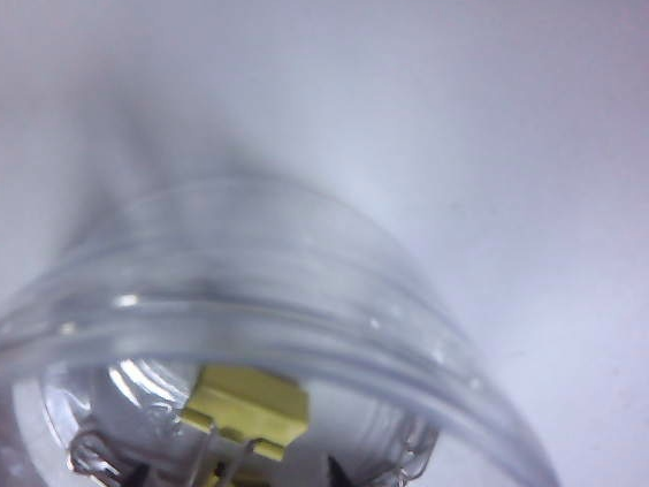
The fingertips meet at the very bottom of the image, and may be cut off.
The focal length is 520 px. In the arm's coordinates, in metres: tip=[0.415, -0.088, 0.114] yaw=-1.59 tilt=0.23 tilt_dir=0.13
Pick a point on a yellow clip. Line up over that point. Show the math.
Yellow clip: at (249, 410)
Going straight down, the gripper lands at: (250, 420)
Error right in the image ~ 0.000 m
Error up in the image ~ 0.003 m
Image right, in the arm's axes = (cos(yaw), sin(yaw)) = (cos(-1.59), sin(-1.59)) = (-0.019, -1.000)
Image up, in the arm's axes = (-sin(yaw), cos(yaw)) = (1.000, -0.019)
Move = error right * image right + error up * image up = 0.000 * (-0.019, -1.000) + 0.003 * (1.000, -0.019) = (0.003, 0.000) m
New position = tip + move = (0.415, -0.088) + (0.003, 0.000) = (0.418, -0.088) m
Length of the move = sqrt(0.003**2 + 0.000**2) = 0.003 m
Lined up before moving (within 0.02 m)? 0.003 < 0.02, so yes
